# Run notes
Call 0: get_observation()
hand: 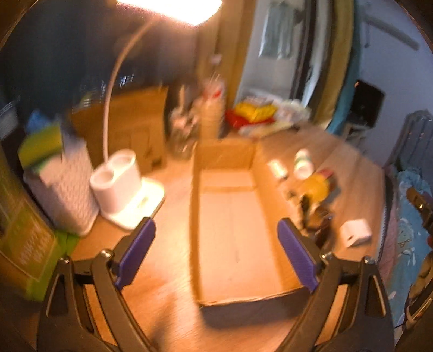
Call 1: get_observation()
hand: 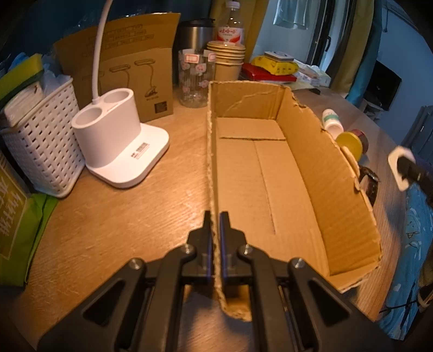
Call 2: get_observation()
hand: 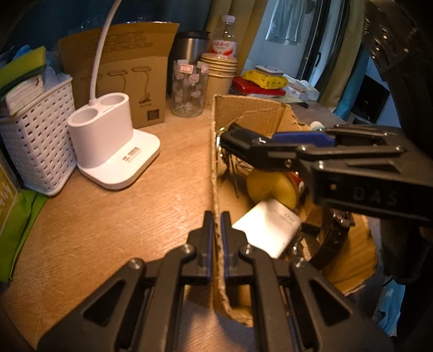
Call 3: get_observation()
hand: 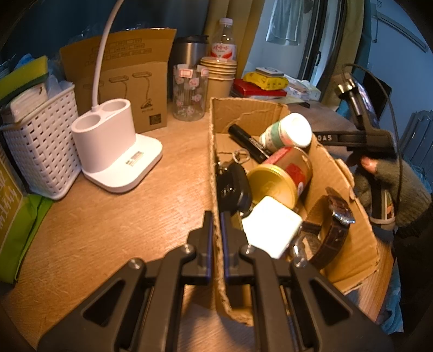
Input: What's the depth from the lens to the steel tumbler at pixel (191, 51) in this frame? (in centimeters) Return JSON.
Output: {"value_cm": 26.9}
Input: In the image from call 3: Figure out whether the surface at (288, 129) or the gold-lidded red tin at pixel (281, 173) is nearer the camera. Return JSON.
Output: {"value": "gold-lidded red tin at pixel (281, 173)"}
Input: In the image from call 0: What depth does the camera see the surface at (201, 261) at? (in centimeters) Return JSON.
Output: {"value_cm": 20.1}
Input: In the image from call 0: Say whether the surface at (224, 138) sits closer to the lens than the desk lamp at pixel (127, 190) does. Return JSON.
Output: {"value": false}
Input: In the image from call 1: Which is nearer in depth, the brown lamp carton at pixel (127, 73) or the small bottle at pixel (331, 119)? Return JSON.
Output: {"value": "brown lamp carton"}
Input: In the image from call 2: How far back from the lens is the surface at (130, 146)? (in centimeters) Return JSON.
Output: {"value_cm": 19.8}
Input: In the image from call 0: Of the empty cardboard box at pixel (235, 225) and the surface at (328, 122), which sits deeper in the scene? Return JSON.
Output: {"value": "surface at (328, 122)"}
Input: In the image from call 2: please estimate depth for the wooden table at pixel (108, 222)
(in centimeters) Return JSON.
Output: {"value_cm": 13.6}
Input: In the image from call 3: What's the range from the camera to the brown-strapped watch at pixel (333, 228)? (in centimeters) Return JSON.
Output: {"value_cm": 9.6}
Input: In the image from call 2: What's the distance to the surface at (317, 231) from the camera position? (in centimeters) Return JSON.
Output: {"value_cm": 14.3}
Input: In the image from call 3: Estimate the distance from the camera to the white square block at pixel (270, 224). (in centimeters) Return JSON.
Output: {"value_cm": 12.9}
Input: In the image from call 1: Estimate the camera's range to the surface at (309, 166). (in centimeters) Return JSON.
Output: {"value_cm": 18.2}
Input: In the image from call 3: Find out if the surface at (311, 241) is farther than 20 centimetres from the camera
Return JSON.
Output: {"value": false}
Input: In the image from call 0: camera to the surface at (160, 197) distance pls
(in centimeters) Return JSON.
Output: {"value_cm": 26.9}
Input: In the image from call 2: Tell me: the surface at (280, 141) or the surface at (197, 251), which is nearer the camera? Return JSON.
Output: {"value": "surface at (197, 251)"}
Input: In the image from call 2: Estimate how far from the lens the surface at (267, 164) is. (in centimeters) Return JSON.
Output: {"value_cm": 11.0}
